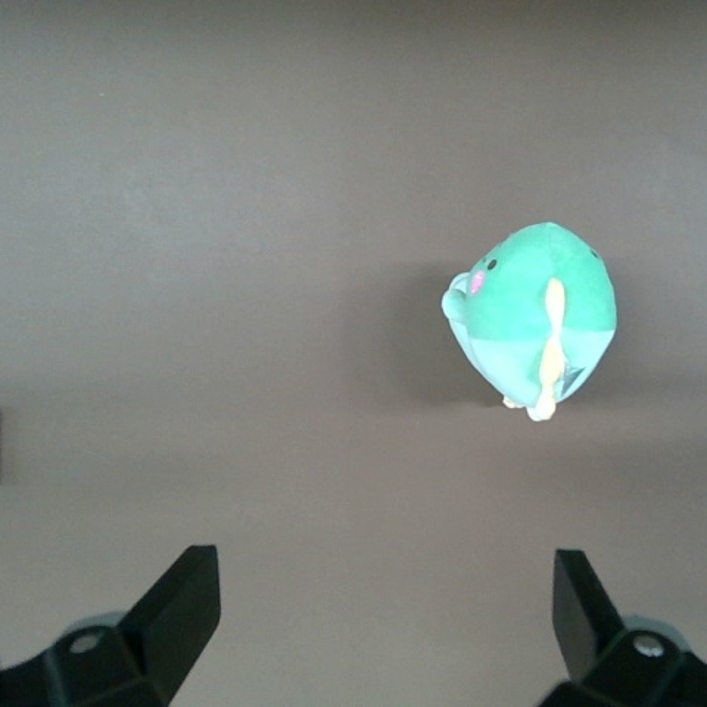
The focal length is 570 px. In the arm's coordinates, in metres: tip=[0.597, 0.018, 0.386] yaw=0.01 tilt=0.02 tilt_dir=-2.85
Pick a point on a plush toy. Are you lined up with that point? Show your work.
Plush toy: at (532, 312)
Where the gripper would land: (423, 368)
Error right in the picture ≈ 0.074 m
Error up in the picture ≈ 0.061 m
Picture right, in the arm's axes = (cos(yaw), sin(yaw)) = (cos(0.01), sin(0.01)) = (1.000, 0.010)
Picture up, in the arm's axes = (-sin(yaw), cos(yaw)) = (-0.010, 1.000)
Move = error right · picture right + error up · picture up = 0.074 · (1.000, 0.010) + 0.061 · (-0.010, 1.000) = (0.073, 0.062) m
Target = tip + move = (0.597, 0.018) + (0.073, 0.062) = (0.670, 0.080) m
Length of the move = √(0.073² + 0.062²) = 0.096 m
Lined up (within 0.02 m)? 0.096 ≥ 0.02, so no
